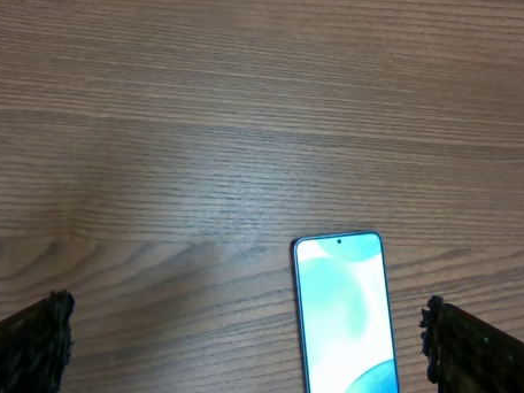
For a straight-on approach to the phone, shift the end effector 73 millimeters right and 149 millimeters down.
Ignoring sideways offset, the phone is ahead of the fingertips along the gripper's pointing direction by 139 millimeters.
